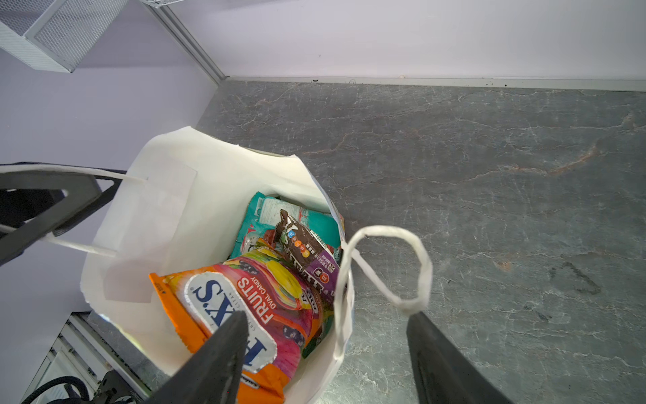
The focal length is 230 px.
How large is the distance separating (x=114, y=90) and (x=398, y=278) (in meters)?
0.739

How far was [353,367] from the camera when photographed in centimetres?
33.7

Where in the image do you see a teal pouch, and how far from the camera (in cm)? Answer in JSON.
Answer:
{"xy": [269, 213], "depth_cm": 30.1}

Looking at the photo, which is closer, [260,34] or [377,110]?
[377,110]

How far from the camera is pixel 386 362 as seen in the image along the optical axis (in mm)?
326

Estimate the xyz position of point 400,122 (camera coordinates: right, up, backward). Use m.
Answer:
(0.155, 0.142, -0.466)

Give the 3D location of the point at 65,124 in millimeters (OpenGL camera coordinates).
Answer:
(-556, 143, -484)

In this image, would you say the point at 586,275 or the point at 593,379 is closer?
the point at 593,379

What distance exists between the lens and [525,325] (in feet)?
0.965

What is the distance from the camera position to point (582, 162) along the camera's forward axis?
0.341 metres

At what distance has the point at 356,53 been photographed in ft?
1.601

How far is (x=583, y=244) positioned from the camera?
30.6 cm

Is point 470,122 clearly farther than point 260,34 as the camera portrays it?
No

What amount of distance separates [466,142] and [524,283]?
224 mm

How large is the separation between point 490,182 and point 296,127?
0.408m

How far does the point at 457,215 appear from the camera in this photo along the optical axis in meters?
0.368

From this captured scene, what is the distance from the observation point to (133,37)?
1.809ft

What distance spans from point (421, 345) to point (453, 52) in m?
0.482
